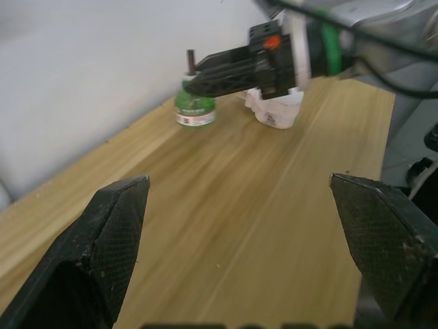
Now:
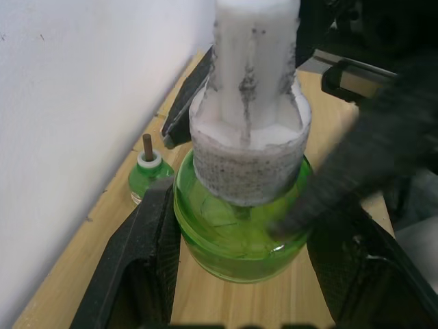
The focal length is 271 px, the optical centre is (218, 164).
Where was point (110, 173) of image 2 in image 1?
[136, 115]
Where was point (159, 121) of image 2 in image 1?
hidden
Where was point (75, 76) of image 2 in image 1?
[121, 23]
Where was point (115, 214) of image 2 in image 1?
[126, 142]
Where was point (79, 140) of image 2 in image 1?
[113, 76]
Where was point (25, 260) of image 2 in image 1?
[50, 149]
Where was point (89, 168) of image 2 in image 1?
[118, 103]
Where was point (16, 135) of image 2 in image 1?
[65, 50]
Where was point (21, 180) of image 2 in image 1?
[61, 86]
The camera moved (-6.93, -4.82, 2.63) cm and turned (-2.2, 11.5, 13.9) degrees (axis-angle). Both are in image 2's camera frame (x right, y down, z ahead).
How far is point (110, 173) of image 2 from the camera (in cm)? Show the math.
Match in image 1: (136, 115)
Lens distortion: small
Without the rotation = (136, 115) rotated by (2.2, -11.5, -13.9) degrees = (59, 130)
Shift in x = 59 − 110 = -51 px
Pixels from centre = 59 − 218 = -159 px
Depth = (focal length × move right − pixels from centre × move ahead) / shift = (271 × (-6.93) − (-159) × 2.63) / (-51) = (-1878.03 − (-418.17)) / (-51) = -1459.86 / (-51) = 28.6 cm
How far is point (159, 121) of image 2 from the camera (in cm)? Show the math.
Match in image 1: hidden, so can't triangulate
Depth by eye ≈ 34.8 cm
